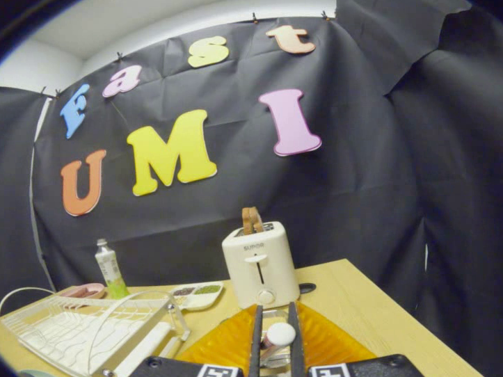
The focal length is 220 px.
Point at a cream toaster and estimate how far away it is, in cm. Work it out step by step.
Location: (257, 252)
Edges: (229, 274), (292, 259)
Apparent size = √((292 - 229)² + (274 - 259)²) = 65 px
True size ≈ 11.3 cm
Depth = focal length · true size / apparent size = 220 · 11.3 / 65 = 38.2 cm
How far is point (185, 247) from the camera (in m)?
0.699
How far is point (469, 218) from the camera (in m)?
0.456
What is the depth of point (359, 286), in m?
0.383
